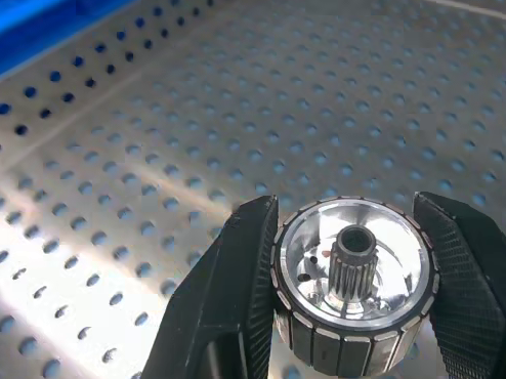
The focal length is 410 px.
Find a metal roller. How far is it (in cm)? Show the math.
Position in the image: (351, 298)
Edge pixels: (355, 197), (355, 377)
Span in pixels = 377 − 197 = 180 px
Physical span ≈ 3.7 cm
Distance = focal length × physical span ÷ span in pixels = 410 × 3.7 ÷ 180 = 8.4 cm
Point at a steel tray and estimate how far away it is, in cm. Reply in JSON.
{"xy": [162, 152], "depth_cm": 23.0}
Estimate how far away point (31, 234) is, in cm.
19.7
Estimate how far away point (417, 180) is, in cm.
21.0
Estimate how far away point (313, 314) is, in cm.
7.4
